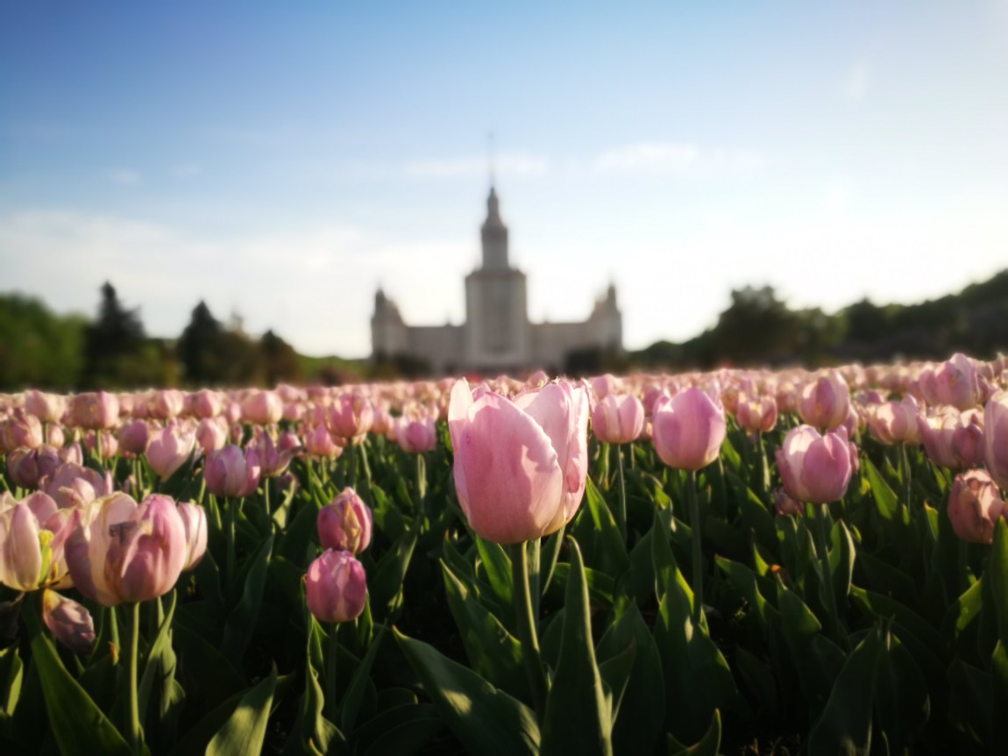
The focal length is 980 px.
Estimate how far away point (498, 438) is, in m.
0.438
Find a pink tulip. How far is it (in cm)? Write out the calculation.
Location: (519, 460)
Endpoints: (511, 542), (525, 391)
Apparent size = √((525 − 511)² + (542 − 391)²) = 152 px
Physical size ≈ 6.9 cm
Depth = focal length × physical size ÷ apparent size = 980 × 6.9 ÷ 152 = 44.5 cm
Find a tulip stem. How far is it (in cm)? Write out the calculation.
Location: (526, 627)
Endpoints: (514, 545), (540, 720)
Apparent size = √((540 − 514)² + (720 − 545)²) = 177 px
Physical size ≈ 8.3 cm
Depth = focal length × physical size ÷ apparent size = 980 × 8.3 ÷ 177 = 46.0 cm
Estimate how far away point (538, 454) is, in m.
0.438
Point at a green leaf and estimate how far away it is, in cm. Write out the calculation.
Location: (689, 663)
Endpoints: (674, 568), (700, 736)
Apparent size = √((700 − 674)² + (736 − 568)²) = 170 px
Physical size ≈ 10.1 cm
Depth = focal length × physical size ÷ apparent size = 980 × 10.1 ÷ 170 = 58.2 cm
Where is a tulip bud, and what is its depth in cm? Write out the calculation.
Location: (687, 430)
Endpoints: (685, 469), (692, 386)
Apparent size = √((692 − 685)² + (469 − 386)²) = 83 px
Physical size ≈ 5.5 cm
Depth = focal length × physical size ÷ apparent size = 980 × 5.5 ÷ 83 = 64.9 cm
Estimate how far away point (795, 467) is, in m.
0.702
